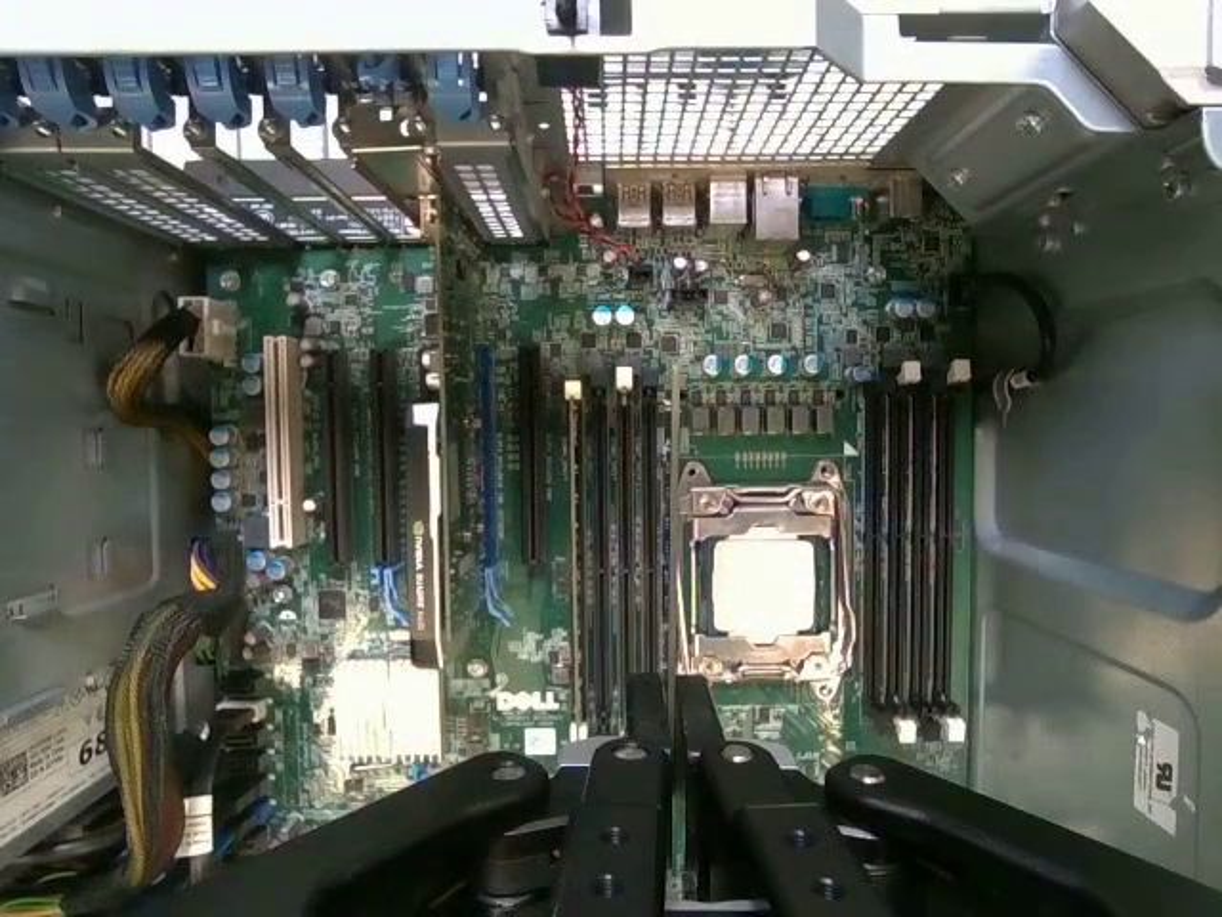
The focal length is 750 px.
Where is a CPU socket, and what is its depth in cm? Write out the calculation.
Pixel: (766, 610)
Endpoints: (765, 486), (768, 679)
Size in the image = √((768 - 765)² + (679 - 486)²) = 193 px
Real size ≈ 8.2 cm
Depth = focal length × real size / size in the image = 750 × 8.2 / 193 = 31.9 cm
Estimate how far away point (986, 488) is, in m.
0.314
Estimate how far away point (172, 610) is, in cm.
24.5
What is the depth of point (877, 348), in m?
0.316
